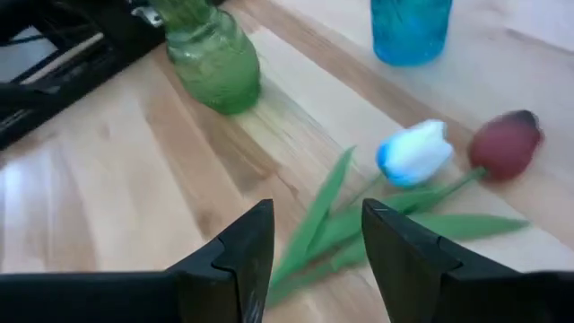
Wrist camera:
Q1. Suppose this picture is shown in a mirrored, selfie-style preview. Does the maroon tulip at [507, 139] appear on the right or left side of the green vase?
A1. left

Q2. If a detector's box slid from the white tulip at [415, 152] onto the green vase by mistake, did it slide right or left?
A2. left

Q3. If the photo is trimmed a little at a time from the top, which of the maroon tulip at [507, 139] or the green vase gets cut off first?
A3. the green vase

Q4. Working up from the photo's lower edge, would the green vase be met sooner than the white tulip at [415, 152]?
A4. no

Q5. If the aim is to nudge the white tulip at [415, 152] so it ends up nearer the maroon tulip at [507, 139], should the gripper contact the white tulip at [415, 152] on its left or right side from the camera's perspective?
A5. left

